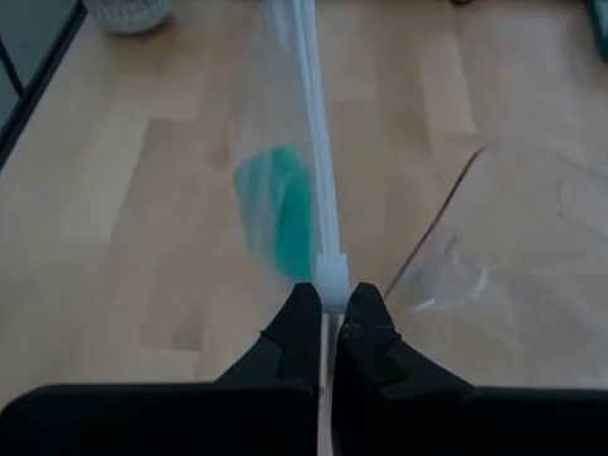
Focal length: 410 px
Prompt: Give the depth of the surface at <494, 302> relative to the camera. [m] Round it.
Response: 0.30 metres.

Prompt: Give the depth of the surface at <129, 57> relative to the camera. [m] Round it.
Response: 0.43 metres.

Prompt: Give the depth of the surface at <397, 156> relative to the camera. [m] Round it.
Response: 0.37 metres.

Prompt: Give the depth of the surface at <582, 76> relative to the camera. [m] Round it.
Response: 0.44 metres.

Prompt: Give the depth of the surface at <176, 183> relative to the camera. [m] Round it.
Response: 0.34 metres.

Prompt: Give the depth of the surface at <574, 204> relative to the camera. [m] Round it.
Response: 0.35 metres.

